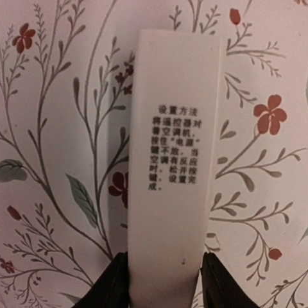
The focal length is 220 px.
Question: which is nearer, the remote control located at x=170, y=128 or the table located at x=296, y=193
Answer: The remote control is in front.

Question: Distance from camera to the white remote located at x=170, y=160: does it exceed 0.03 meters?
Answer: yes

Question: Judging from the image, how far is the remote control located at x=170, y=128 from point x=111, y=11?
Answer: It comes to 0.062 meters.

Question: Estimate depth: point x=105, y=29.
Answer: Roughly 0.083 meters from the viewpoint.

